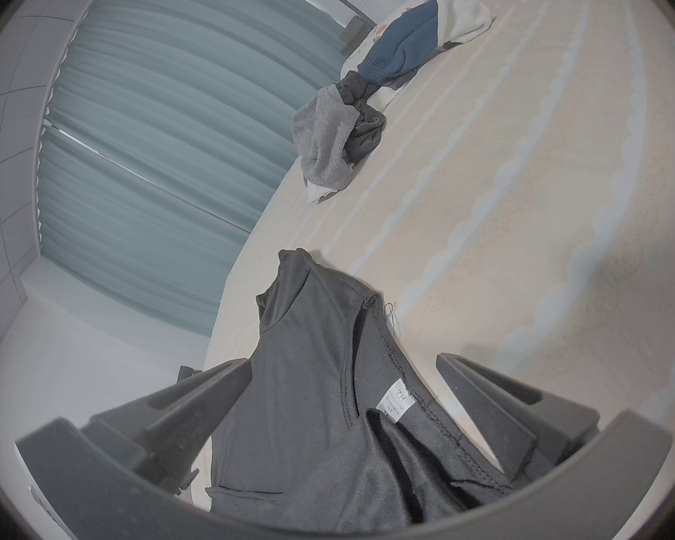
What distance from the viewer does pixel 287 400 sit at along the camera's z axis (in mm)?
217

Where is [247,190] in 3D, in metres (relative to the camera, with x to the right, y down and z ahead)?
(-0.718, -0.626, 1.478)

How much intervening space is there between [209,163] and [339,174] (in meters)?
1.536

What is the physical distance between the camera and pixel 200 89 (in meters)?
0.938

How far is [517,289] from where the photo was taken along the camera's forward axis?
3.58 inches

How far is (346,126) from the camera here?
0.922ft

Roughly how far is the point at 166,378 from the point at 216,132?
8.019 feet

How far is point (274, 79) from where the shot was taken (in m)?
1.048

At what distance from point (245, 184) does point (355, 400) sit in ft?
5.510

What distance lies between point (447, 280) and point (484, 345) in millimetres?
50

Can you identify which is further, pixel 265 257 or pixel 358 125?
pixel 265 257

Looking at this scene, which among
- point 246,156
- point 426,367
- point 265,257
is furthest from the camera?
point 246,156

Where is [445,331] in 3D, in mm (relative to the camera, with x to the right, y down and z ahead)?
(69, 40, 119)

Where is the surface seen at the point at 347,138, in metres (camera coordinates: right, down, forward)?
(0.017, -0.216, 0.299)

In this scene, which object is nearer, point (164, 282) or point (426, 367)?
point (426, 367)

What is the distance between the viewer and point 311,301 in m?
0.253

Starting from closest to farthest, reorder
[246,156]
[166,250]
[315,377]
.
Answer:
[315,377] → [246,156] → [166,250]

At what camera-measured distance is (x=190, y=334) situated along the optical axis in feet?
7.099

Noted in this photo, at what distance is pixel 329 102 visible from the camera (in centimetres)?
28.3

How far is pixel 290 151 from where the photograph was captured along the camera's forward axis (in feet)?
4.507

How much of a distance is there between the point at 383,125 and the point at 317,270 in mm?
289

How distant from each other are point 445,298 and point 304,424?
0.179 m

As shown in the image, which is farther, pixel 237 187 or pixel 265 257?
pixel 237 187
